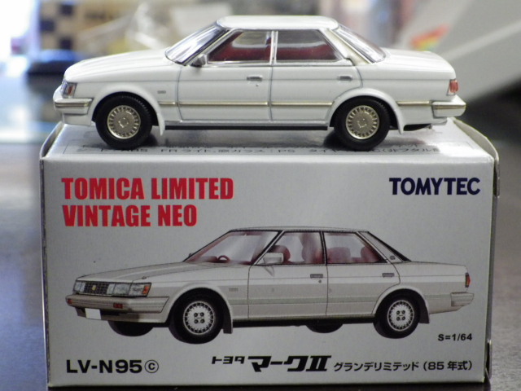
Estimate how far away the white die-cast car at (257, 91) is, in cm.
23.8
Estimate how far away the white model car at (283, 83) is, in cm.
23.8
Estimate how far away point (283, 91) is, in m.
0.23
